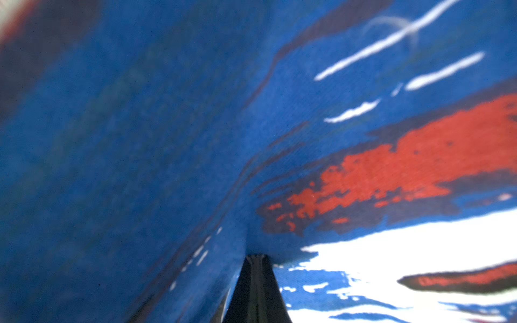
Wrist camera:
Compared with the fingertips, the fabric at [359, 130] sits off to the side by 0.030 m to the right.
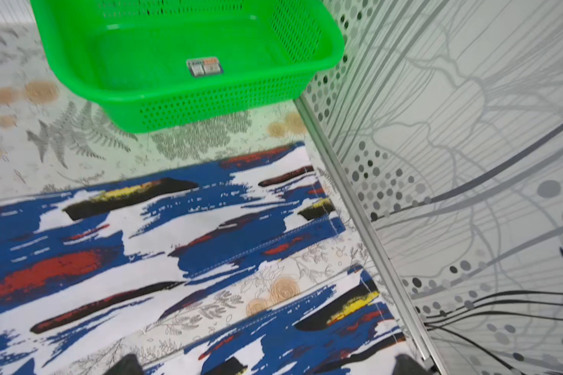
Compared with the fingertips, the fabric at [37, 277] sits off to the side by 0.243 m to the left.
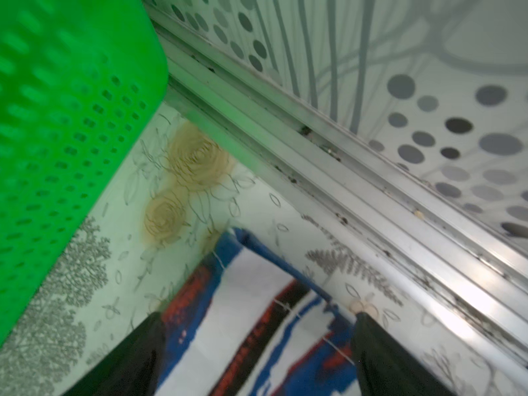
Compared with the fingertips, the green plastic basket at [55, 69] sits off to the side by 0.079 m to the left.
